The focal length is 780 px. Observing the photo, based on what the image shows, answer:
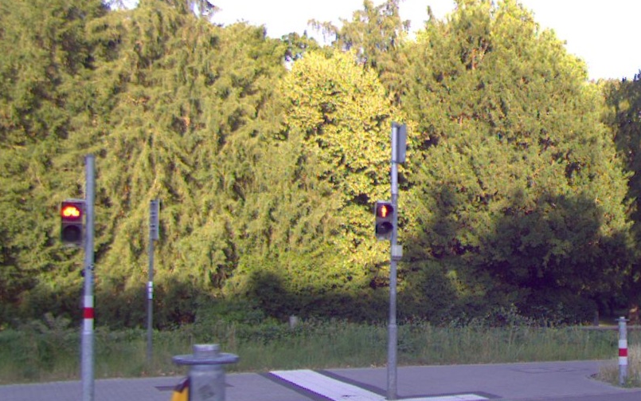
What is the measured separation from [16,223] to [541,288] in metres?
23.0

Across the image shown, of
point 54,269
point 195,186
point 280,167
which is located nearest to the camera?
point 280,167

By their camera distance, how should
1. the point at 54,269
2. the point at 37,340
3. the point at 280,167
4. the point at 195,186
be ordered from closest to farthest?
the point at 37,340 < the point at 280,167 < the point at 195,186 < the point at 54,269

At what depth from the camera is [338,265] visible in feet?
104

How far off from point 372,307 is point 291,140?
749 cm

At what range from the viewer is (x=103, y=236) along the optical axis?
115 ft

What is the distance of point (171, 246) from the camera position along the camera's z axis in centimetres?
3335

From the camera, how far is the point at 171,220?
110ft

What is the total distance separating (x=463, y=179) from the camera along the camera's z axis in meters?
34.1

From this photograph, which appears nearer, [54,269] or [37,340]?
[37,340]

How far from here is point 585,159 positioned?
34.3 m

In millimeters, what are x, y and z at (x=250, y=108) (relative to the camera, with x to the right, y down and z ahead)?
(-2715, -3538, 33603)

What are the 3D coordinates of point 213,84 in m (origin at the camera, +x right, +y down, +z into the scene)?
(-4.20, -4.49, 34.10)

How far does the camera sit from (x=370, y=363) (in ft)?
54.3

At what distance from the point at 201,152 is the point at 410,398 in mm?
22639

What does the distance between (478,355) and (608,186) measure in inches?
764

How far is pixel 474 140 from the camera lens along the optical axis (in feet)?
121

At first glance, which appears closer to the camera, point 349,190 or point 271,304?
point 271,304

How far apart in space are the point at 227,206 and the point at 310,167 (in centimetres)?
379

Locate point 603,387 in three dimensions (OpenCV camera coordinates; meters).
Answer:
(4.65, 2.95, 12.24)

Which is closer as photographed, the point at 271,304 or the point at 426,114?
the point at 271,304

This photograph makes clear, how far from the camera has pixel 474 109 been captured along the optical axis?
40358mm

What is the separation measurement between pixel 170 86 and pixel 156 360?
20.7 metres
